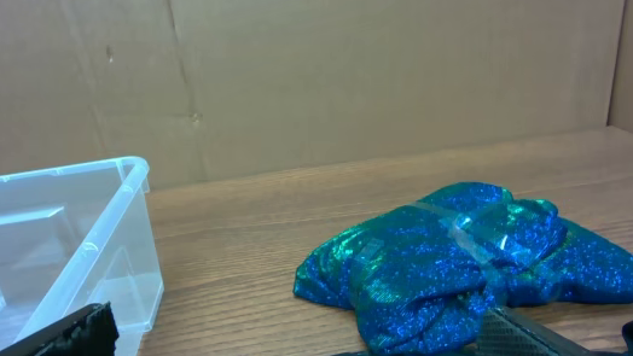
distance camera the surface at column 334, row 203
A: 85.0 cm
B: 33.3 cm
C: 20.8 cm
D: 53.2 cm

D

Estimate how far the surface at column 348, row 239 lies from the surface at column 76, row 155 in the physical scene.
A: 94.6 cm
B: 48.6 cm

B

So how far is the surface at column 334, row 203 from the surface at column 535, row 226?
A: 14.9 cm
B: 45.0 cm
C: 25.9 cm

C

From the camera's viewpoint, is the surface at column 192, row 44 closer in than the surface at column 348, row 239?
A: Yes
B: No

B

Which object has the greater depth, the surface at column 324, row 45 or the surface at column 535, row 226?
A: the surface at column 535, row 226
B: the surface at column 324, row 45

B

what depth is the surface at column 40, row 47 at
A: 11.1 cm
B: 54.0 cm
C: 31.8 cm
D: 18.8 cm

B

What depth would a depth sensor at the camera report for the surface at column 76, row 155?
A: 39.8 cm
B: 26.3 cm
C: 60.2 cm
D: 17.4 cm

C

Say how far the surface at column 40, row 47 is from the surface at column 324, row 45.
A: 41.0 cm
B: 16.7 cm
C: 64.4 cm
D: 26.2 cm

A

